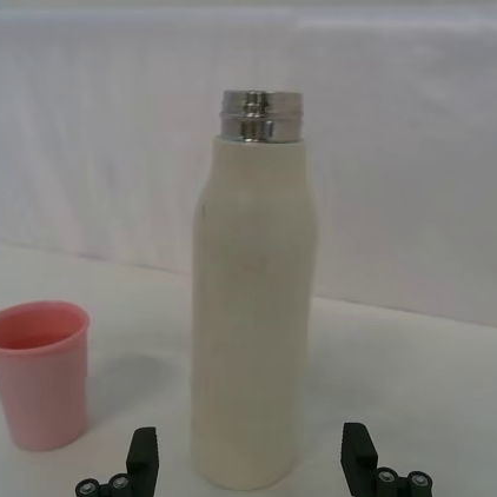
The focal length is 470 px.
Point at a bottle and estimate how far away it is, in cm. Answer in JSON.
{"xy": [256, 232], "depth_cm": 21.9}
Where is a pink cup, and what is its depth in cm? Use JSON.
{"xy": [46, 388], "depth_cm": 28.4}
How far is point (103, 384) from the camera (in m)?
0.380
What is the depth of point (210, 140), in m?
0.507
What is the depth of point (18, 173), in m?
0.608
